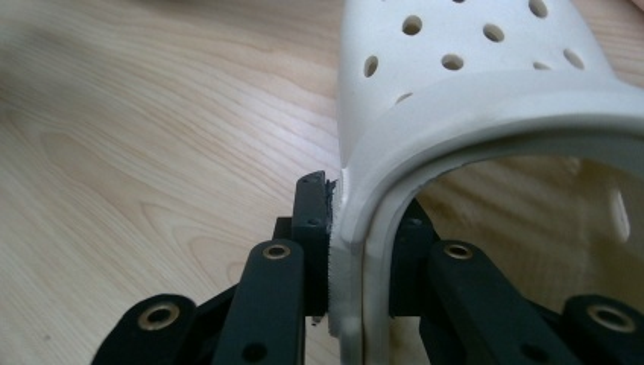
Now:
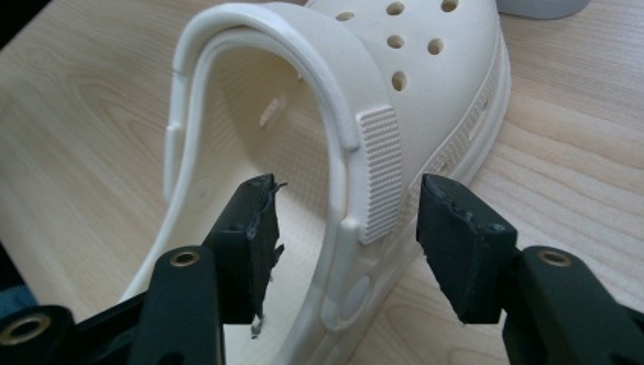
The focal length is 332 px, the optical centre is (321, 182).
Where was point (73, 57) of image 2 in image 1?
out of view
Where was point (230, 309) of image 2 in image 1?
on the gripper
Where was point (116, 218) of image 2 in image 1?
out of view
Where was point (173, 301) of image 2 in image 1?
on the gripper
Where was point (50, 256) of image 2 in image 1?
out of view
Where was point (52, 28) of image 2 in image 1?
out of view
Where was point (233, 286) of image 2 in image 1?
on the gripper
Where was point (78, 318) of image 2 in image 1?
out of view
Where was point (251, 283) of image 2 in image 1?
on the gripper
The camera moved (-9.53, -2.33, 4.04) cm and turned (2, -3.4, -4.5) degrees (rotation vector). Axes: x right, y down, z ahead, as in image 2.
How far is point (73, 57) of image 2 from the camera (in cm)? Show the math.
Match in image 1: out of view, so can't triangulate
Estimated depth ≈ 32.1 cm
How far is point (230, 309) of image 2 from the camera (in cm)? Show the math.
Match in image 1: it moves with the camera, so can't triangulate
Estimated depth ≈ 7.4 cm
